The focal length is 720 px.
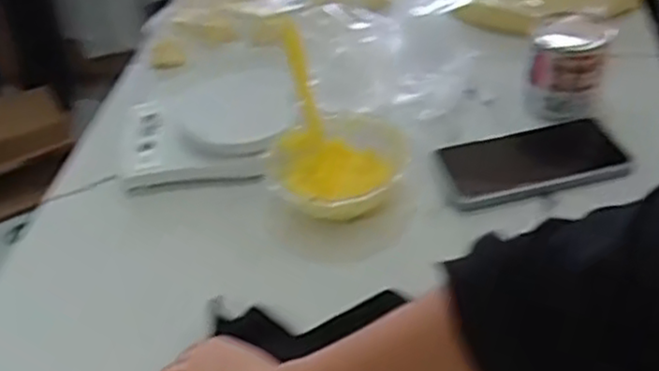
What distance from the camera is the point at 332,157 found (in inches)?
24.69

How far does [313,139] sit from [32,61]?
5.565 feet

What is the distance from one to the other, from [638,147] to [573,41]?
0.360ft

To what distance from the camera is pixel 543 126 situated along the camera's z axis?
69.1 centimetres

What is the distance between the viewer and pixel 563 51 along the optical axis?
25.52 inches

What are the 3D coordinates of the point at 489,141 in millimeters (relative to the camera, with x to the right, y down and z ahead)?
(146, -40, 660)

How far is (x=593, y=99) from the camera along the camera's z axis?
0.658 m

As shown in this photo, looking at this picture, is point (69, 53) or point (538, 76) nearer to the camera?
point (538, 76)

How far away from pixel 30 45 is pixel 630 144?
6.016 ft

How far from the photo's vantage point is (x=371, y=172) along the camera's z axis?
60.0 centimetres

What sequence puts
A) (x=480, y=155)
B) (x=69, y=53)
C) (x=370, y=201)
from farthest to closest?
(x=69, y=53)
(x=480, y=155)
(x=370, y=201)

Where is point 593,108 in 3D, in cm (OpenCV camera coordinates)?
(24.2, -7.1, 65.8)

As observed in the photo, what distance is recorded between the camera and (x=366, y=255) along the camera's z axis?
1.932ft

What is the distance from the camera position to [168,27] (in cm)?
86.6

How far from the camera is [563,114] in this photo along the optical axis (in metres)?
0.674

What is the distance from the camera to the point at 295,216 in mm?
576

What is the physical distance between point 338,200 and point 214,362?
171 millimetres

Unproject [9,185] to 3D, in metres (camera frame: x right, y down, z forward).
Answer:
(-0.776, 0.001, 1.748)

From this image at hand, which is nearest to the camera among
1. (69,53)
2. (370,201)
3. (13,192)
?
(370,201)

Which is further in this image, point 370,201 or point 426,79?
point 426,79

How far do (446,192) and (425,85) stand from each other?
0.118 metres

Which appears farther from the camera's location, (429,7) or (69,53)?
(69,53)

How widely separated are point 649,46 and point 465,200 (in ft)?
1.015
